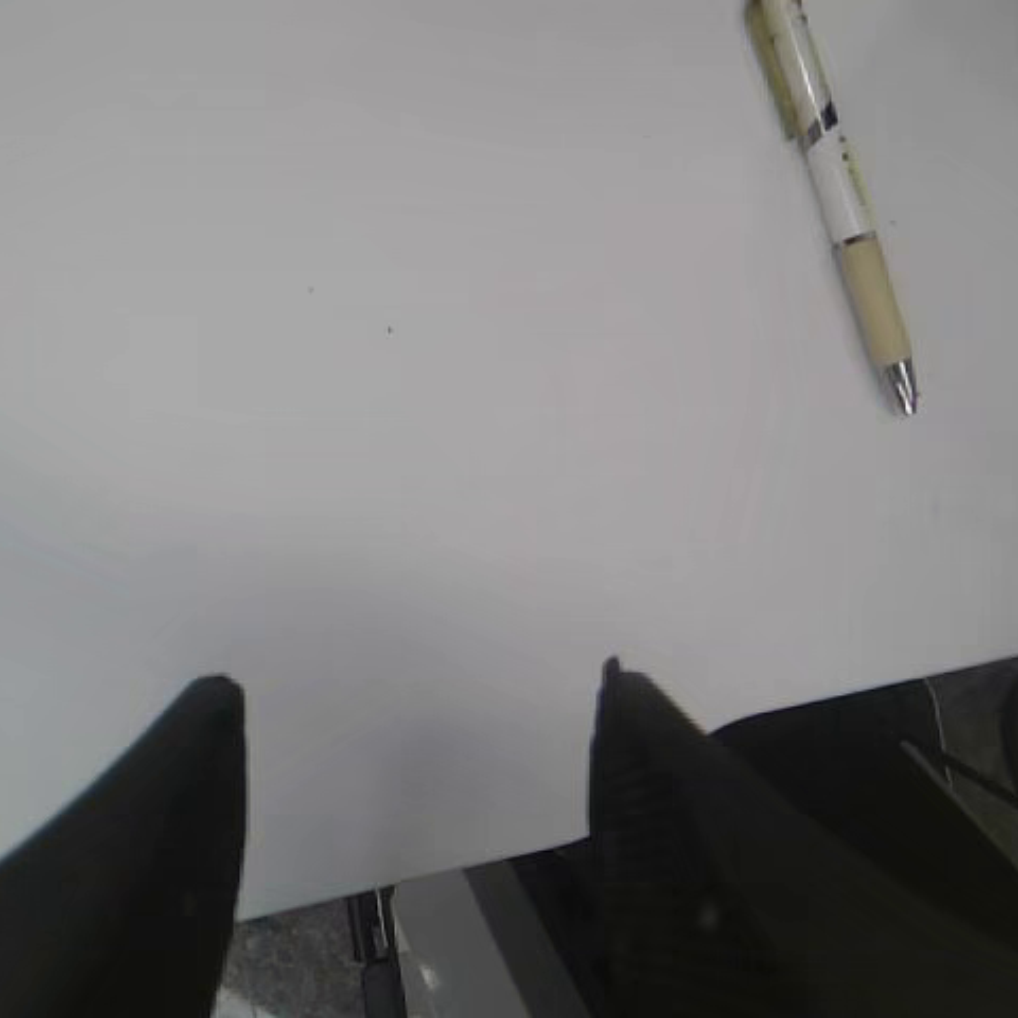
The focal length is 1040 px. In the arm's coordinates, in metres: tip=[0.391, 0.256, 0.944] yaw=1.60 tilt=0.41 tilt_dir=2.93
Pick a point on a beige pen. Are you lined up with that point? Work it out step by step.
Beige pen: pixel (838, 179)
Going straight down, the gripper lands at: (347, 601)
Gap right in the picture: about 0.143 m
Gap up in the picture: about 0.125 m
Picture right, in the arm's axes = (cos(yaw), sin(yaw)) = (cos(1.60), sin(1.60)) = (-0.029, 1.000)
Picture up, in the arm's axes = (-sin(yaw), cos(yaw)) = (-1.000, -0.029)
Move = gap right * picture right + gap up * picture up = 0.143 * (-0.029, 1.000) + 0.125 * (-1.000, -0.029) = (-0.129, 0.139) m
Goal = tip + move = (0.391, 0.256) + (-0.129, 0.139) = (0.262, 0.395) m
Distance to move = sqrt((-0.129)^2 + 0.139^2) = 0.190 m
Lined up (within 0.02 m)? 0.190 >= 0.02, so no
